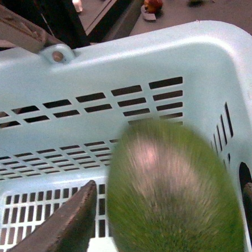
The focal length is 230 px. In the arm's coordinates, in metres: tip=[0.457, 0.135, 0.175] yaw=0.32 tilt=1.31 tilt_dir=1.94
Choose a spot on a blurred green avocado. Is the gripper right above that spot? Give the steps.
Blurred green avocado: at (172, 199)
Going straight down, the gripper lands at: (167, 190)
Gap right in the picture ~ 0.002 m
Gap up in the picture ~ -0.008 m
Picture right, in the arm's axes = (cos(yaw), sin(yaw)) = (cos(0.32), sin(0.32)) = (0.949, 0.315)
Picture up, in the arm's axes = (-sin(yaw), cos(yaw)) = (-0.315, 0.949)
Move = gap right * picture right + gap up * picture up = 0.002 * (0.949, 0.315) + (-0.008) * (-0.315, 0.949) = (0.004, -0.007) m
Goal = tip + move = (0.457, 0.135) + (0.004, -0.007) = (0.461, 0.128) m
Distance to move = sqrt(0.004**2 + (-0.007)**2) = 0.008 m
Lined up (within 0.02 m)? 0.008 < 0.02, so yes
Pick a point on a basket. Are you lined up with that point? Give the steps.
Basket: at (156, 49)
Going straight down, the gripper lands at: (167, 190)
Gap right in the picture ~ -0.001 m
Gap up in the picture ~ 0.088 m
Picture right, in the arm's axes = (cos(yaw), sin(yaw)) = (cos(0.32), sin(0.32)) = (0.949, 0.315)
Picture up, in the arm's axes = (-sin(yaw), cos(yaw)) = (-0.315, 0.949)
Move = gap right * picture right + gap up * picture up = -0.001 * (0.949, 0.315) + 0.088 * (-0.315, 0.949) = (-0.029, 0.083) m
Goal = tip + move = (0.457, 0.135) + (-0.029, 0.083) = (0.428, 0.218) m
Distance to move = sqrt((-0.029)**2 + 0.083**2) = 0.088 m
Lined up (within 0.02 m)? 0.088 >= 0.02, so no
